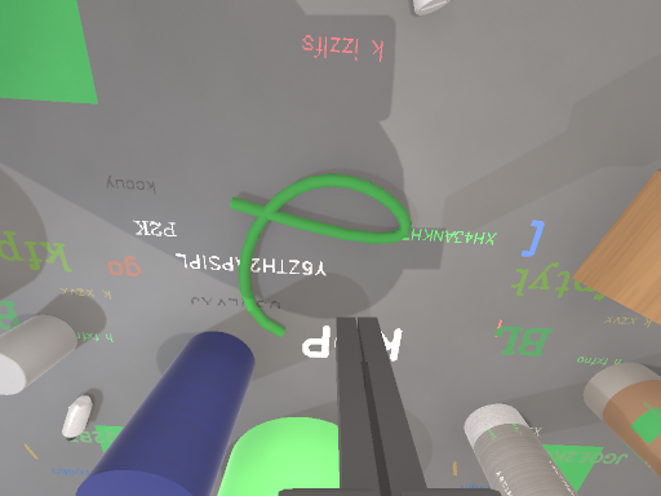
<question>What's the range from the camera to the plug at (76,417)?</question>
<answer>18.4 cm</answer>
<question>Give the depth of the cylinder at (180,425) relative to the camera.</question>
<answer>11.7 cm</answer>
<question>From where this photo was taken, how far away is point (508,390)?</question>
<answer>19.1 cm</answer>
<question>Compared with point (381,47), is point (242,186) farther from the camera? Answer yes or no.</question>
<answer>yes</answer>
